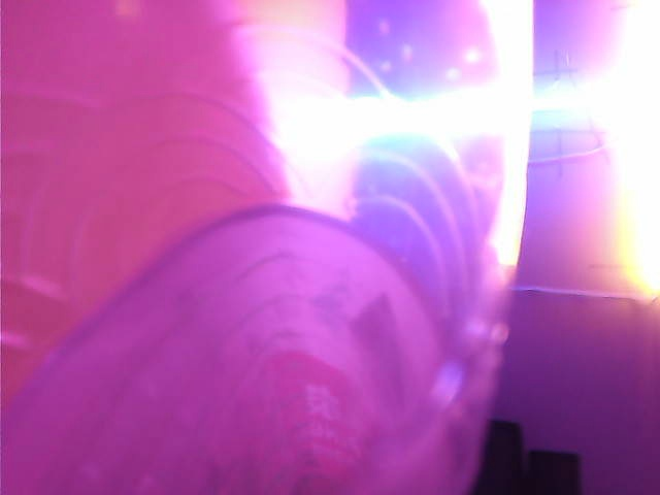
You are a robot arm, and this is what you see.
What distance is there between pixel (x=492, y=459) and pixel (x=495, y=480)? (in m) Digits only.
0.06
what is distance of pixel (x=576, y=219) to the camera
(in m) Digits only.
1.55
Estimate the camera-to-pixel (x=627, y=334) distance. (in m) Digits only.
1.53
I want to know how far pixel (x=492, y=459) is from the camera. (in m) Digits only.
1.44
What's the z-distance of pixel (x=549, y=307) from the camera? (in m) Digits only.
1.59
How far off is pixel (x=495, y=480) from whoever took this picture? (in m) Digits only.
1.43
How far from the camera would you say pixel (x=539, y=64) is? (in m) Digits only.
1.54
